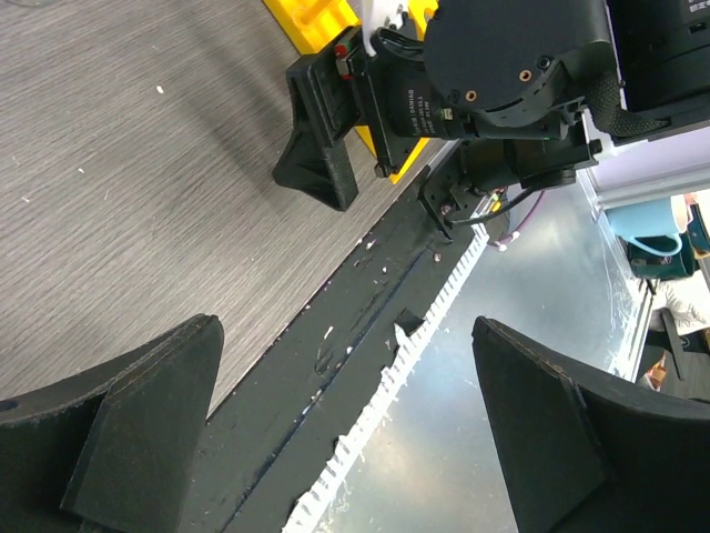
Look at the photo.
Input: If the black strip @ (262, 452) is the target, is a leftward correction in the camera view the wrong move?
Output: No
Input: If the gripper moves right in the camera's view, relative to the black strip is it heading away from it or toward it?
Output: Away from it
